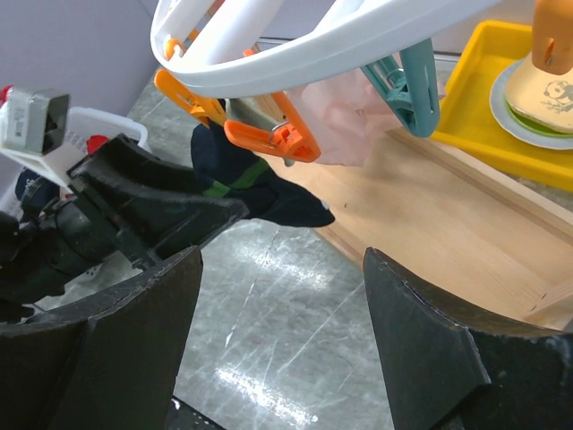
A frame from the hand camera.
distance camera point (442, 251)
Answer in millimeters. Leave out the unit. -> 525
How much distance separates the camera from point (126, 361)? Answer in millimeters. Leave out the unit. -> 85
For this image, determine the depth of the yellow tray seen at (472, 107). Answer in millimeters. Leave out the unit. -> 599
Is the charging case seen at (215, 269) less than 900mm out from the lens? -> no charging case in view
